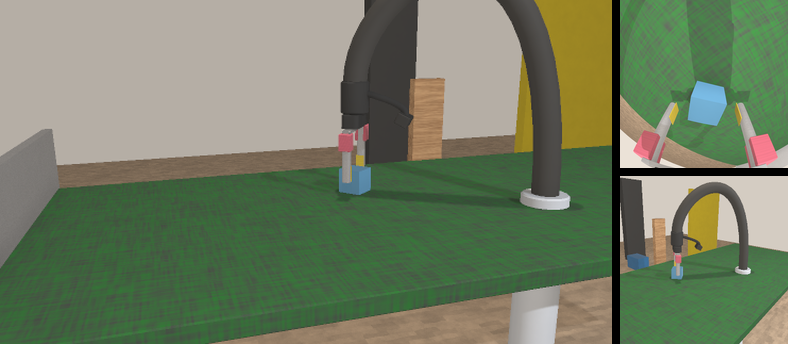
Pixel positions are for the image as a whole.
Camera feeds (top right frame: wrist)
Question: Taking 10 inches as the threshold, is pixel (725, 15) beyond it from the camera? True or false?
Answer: False.

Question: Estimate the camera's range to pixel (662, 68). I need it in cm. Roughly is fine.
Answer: 17 centimeters.

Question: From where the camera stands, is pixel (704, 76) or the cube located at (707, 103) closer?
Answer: The cube located at (707, 103).

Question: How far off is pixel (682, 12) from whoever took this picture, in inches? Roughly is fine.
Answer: 5 inches.

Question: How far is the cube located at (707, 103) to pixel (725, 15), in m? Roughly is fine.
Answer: 0.14 meters.

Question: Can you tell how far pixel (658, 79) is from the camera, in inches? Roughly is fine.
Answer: 7 inches.

